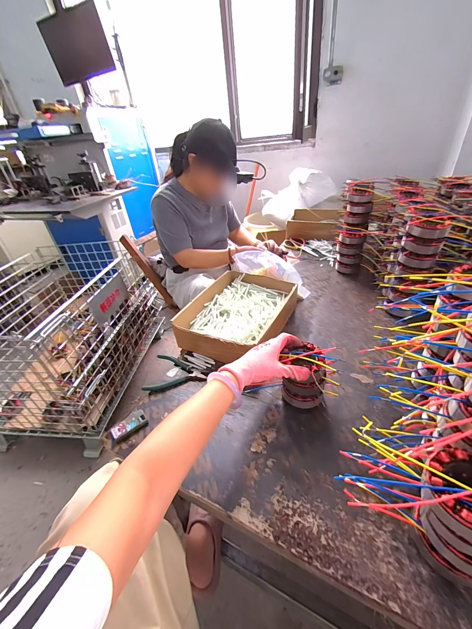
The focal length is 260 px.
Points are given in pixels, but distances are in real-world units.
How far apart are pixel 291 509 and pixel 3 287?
1.565 metres

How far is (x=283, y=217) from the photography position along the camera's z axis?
151.2 centimetres

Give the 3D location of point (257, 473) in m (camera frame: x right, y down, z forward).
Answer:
(0.037, 0.270, 0.447)

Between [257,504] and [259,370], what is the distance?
0.675ft

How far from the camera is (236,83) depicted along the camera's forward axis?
1783 mm

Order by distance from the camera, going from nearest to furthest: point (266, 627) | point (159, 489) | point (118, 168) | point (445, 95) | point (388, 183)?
1. point (159, 489)
2. point (266, 627)
3. point (388, 183)
4. point (445, 95)
5. point (118, 168)

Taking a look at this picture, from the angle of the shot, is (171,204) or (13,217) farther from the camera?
(13,217)

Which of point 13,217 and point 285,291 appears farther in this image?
point 13,217

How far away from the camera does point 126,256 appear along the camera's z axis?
122.0 cm

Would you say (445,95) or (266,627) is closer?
(266,627)

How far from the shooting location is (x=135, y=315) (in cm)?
130.3

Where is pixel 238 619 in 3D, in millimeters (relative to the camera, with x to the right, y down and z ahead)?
(7, 791, 681)

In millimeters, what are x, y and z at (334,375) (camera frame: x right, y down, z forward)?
(227, 140, 606)

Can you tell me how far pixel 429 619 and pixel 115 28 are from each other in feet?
9.040

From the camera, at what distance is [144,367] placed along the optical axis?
57.10 inches

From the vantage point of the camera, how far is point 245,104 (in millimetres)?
1851

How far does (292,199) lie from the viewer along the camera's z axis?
1523mm

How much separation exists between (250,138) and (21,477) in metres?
2.347

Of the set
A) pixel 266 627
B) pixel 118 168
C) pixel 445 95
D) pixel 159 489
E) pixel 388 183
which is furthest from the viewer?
pixel 118 168

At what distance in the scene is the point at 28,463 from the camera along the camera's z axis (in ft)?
3.573

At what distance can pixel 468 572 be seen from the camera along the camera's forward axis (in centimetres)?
29.7

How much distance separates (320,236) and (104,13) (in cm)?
195.0

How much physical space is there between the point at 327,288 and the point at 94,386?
935mm
